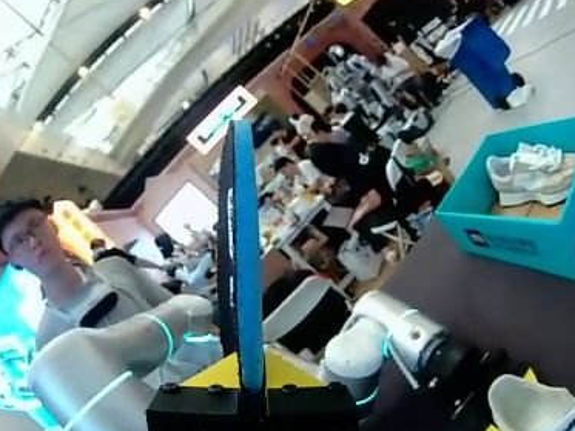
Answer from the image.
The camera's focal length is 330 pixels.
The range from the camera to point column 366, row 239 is 2.32 meters.
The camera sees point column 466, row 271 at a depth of 0.69 meters.
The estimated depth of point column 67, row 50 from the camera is 3.67 meters.
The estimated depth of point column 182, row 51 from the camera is 5.82 meters.
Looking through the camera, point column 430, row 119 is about 4.09 meters away.
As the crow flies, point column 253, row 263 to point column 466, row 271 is 0.75 meters.
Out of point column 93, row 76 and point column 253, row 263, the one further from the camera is point column 93, row 76.
